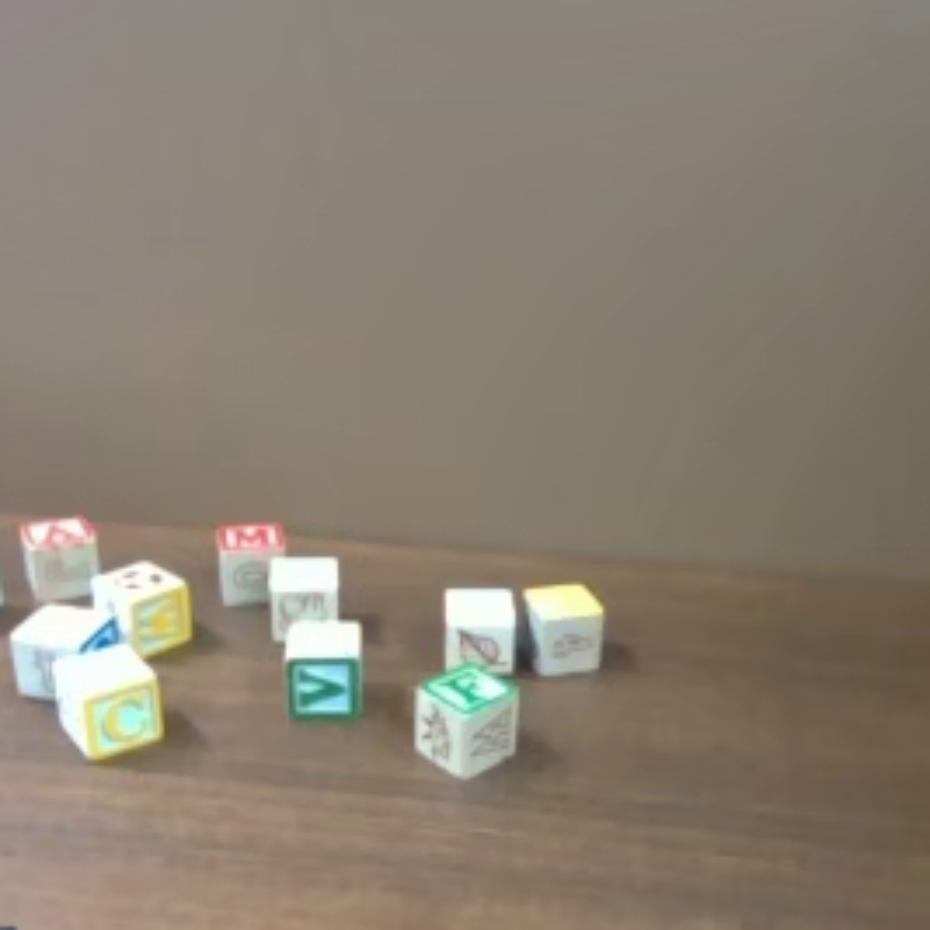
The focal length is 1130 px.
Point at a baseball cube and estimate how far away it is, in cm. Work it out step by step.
Position in the image: (144, 593)
Endpoints: (132, 567), (158, 654)
Span in the image = √((158 - 132)² + (654 - 567)²) = 91 px
Real span ≈ 4.1 cm
Distance = focal length · real span / span in the image = 1130 · 4.1 / 91 = 50.9 cm
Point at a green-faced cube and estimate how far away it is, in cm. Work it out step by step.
Position in the image: (322, 642)
Endpoints: (323, 621), (323, 715)
Span in the image = 715 - 621 = 94 px
Real span ≈ 3.9 cm
Distance = focal length · real span / span in the image = 1130 · 3.9 / 94 = 46.9 cm
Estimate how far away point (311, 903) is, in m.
0.370
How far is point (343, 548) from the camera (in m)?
0.625
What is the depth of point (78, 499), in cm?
63.4
